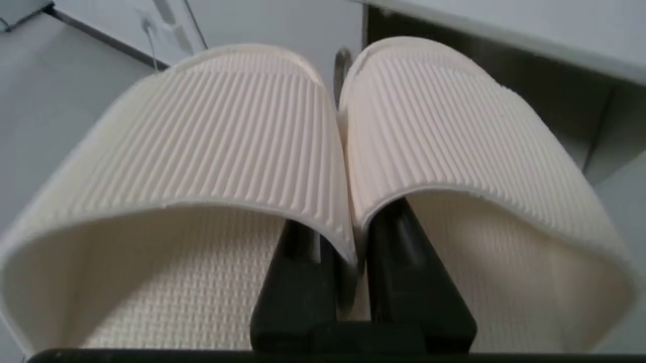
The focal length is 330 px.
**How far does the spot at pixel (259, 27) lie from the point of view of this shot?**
around 65.3 cm

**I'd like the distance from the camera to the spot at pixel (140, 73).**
around 110.7 cm

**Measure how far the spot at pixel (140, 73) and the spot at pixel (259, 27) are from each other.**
around 66.7 cm

